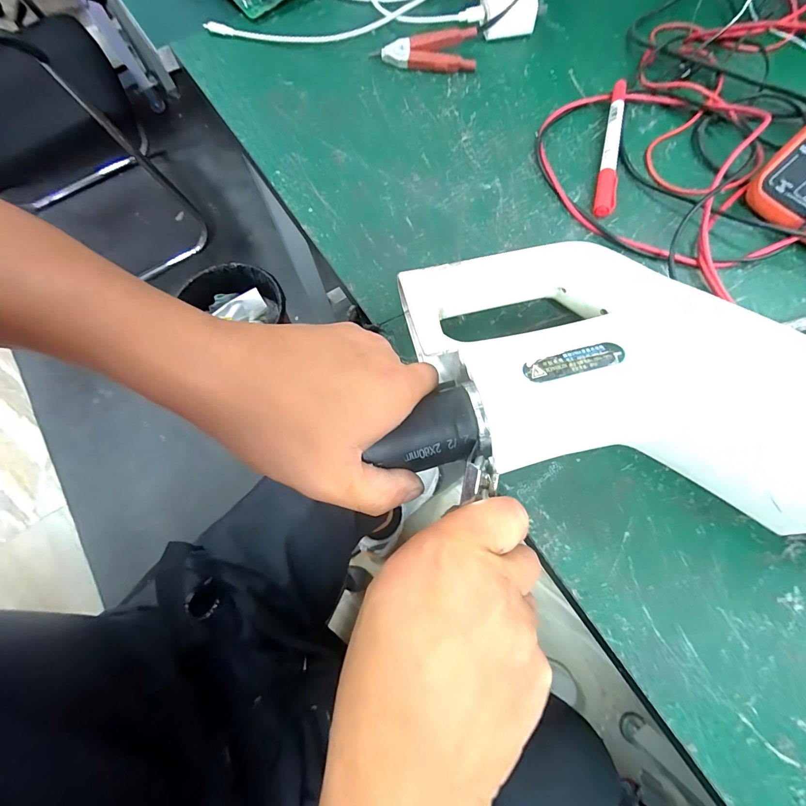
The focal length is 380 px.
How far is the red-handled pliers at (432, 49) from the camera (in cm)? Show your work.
Edge pixels: (384, 62), (472, 59)
Actual span parallel to the image plane ≈ 8.4 cm
Span in the image = √((472 - 384)² + (62 - 59)²) = 88 px
Depth = focal length × actual span / span in the image = 380 × 8.4 / 88 = 36.3 cm
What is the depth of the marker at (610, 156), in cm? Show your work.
Edge pixels: (622, 78), (603, 217)
Actual span parallel to the image plane ≈ 11.4 cm
Span in the image = √((622 - 603)² + (217 - 78)²) = 140 px
Depth = focal length × actual span / span in the image = 380 × 11.4 / 140 = 30.9 cm
